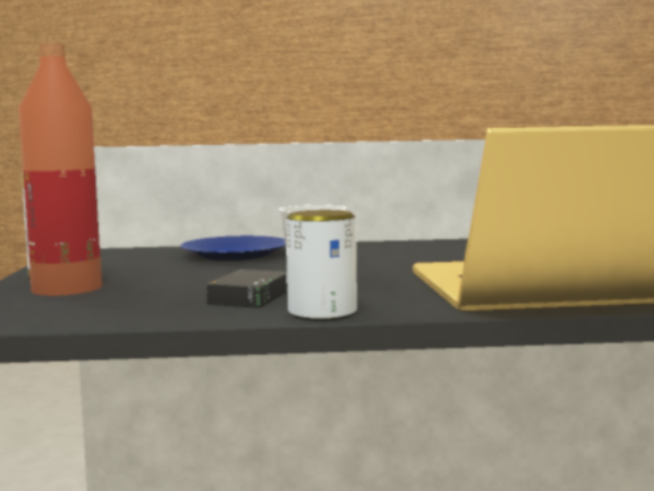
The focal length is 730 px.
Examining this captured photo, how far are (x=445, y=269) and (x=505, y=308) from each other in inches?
6.95

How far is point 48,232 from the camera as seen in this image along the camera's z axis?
889 millimetres

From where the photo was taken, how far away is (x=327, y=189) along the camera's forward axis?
1.42m

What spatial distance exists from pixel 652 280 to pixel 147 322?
542 millimetres

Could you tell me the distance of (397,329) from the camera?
75.3cm

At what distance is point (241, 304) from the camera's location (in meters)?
0.83

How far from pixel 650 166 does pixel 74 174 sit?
650 mm

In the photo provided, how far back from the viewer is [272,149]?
1.40 metres

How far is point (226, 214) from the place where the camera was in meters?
1.41

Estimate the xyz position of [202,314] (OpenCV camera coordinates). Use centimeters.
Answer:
(-13.6, 7.6, 79.5)

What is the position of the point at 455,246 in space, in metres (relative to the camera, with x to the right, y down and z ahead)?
(0.216, 0.001, 1.231)

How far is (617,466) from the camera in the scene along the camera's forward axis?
154.7 centimetres

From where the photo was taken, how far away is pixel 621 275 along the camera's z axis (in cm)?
78.6

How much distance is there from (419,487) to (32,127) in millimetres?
1067

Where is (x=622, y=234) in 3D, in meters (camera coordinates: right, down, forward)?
(0.303, -0.012, 0.753)

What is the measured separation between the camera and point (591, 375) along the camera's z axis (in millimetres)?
1511

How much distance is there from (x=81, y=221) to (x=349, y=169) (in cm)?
62.9

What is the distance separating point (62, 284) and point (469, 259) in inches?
19.63
